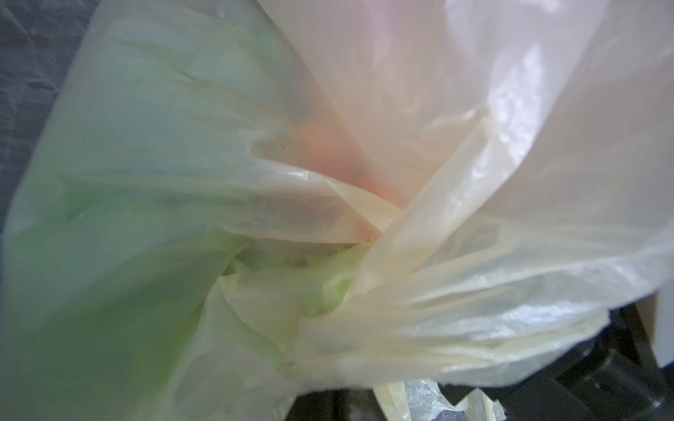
Weighing the point at [352, 395] against the point at [77, 20] for camera distance, the nearer is the point at [352, 395].
Checking the point at [369, 383] against the point at [81, 36], the farther from the camera turns out to be the point at [81, 36].
As the crow flies, the point at [352, 395] to the point at [369, 383] is 0.011 m.
